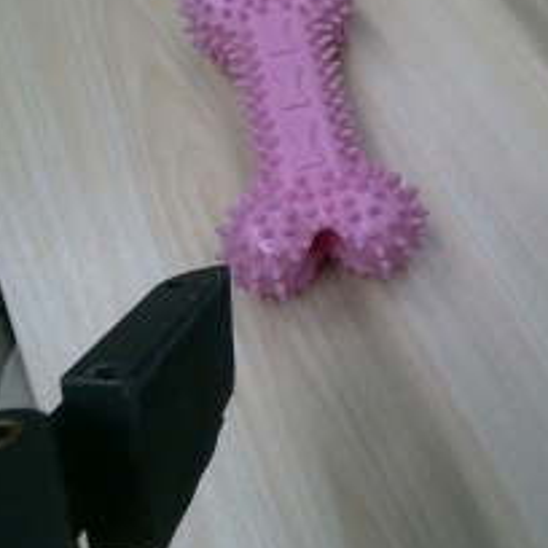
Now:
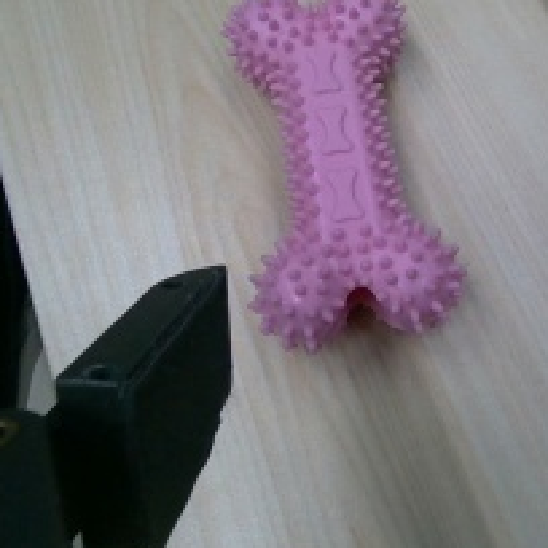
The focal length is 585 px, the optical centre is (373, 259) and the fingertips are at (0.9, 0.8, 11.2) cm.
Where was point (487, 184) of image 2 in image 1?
[443, 140]
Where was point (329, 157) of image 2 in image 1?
[287, 111]
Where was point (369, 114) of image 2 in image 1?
[324, 72]
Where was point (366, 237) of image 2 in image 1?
[328, 181]
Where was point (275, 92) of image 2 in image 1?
[232, 61]
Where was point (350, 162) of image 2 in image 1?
[308, 115]
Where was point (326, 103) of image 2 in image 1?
[282, 63]
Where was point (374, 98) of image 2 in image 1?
[329, 59]
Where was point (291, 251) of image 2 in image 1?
[255, 200]
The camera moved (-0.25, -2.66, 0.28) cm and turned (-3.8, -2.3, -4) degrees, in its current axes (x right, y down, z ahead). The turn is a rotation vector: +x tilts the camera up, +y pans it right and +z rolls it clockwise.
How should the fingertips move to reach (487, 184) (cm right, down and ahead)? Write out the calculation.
In image 1: (443, 140)
Lens distortion: small
With the camera's turn undone = (443, 140) rotated by (3.8, 2.3, 4) degrees = (478, 104)
Parallax in y = 104 - 184 = -80 px
Pixels from centre = 104 - 259 = -155 px
Depth = (focal length * move down - pixels from centre * move ahead) / parallax = (585 * (-2.66) - (-155) * 0.28) / (-80) = (-1556.1 - (-43.4)) / (-80) = -1512.7 / (-80) = 18.9 cm
Right of the camera = (x - centre x) * depth / focal length = (487 - 373) * 18.9 / 585 = 3.7 cm
Down from the camera = (y - centre y) * depth / focal length = (184 - 259) * 18.9 / 585 = -2.4 cm
From the fingertips = (right, down, depth) - fingertips = (3.7, -2.4, 18.9) - (0.9, 0.8, 11.2) = (2.8, -3.2, 7.7) cm
Would closing now pinch that exact spot? no
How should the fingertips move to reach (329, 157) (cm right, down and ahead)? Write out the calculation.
In image 1: (287, 111)
Lens distortion: small
With the camera's turn undone = (287, 111) rotated by (3.8, 2.3, 4) degrees = (321, 65)
Parallax in y = 65 - 157 = -92 px
Pixels from centre = 65 - 259 = -194 px
Depth = (focal length * move down - pixels from centre * move ahead) / parallax = (585 * (-2.66) - (-194) * 0.28) / (-92) = (-1556.1 - (-54.32)) / (-92) = -1501.78 / (-92) = 16.3 cm
Right of the camera = (x - centre x) * depth / focal length = (329 - 373) * 16.3 / 585 = -1.2 cm
Down from the camera = (y - centre y) * depth / focal length = (157 - 259) * 16.3 / 585 = -2.8 cm
From the fingertips = (right, down, depth) - fingertips = (-1.2, -2.8, 16.3) - (0.9, 0.8, 11.2) = (-2.1, -3.6, 5.1) cm
Would closing now pinch that exact spot? no
